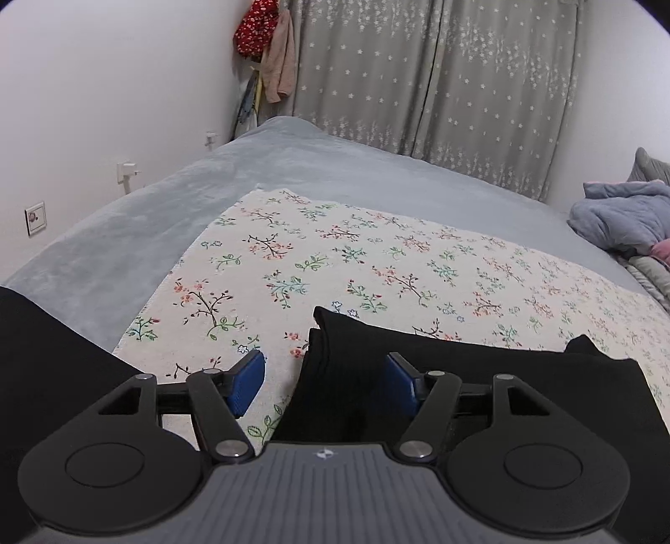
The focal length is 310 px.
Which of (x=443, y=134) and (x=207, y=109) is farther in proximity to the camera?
(x=443, y=134)

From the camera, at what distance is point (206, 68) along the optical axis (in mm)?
1323

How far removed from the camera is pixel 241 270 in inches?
11.11

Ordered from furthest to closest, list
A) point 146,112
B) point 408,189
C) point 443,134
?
point 443,134 → point 146,112 → point 408,189

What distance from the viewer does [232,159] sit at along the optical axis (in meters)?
0.570

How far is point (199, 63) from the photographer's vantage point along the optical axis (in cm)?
124.2

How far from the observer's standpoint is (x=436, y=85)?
1.726 meters

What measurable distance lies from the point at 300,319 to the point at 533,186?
8.286ft

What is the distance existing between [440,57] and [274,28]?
1.155 meters

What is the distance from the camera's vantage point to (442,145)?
1952 mm

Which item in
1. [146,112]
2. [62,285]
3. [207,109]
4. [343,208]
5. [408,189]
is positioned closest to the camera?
[62,285]

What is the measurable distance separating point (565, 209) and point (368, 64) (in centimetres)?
177.7

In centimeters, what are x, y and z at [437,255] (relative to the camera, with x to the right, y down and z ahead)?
(15.2, -3.8, 40.0)

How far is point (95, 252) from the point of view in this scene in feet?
0.723

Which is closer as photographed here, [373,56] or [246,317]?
[246,317]

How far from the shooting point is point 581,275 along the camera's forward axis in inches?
19.11

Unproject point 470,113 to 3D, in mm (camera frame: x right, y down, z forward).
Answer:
(1034, -1215, 1793)

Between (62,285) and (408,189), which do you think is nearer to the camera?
(62,285)

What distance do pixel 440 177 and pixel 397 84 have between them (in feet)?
4.445

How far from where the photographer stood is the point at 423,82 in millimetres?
1734

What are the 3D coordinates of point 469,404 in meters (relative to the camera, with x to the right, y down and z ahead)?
(0.045, 0.038, 0.084)

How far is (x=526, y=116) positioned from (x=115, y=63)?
2516 mm

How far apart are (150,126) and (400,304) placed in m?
1.336
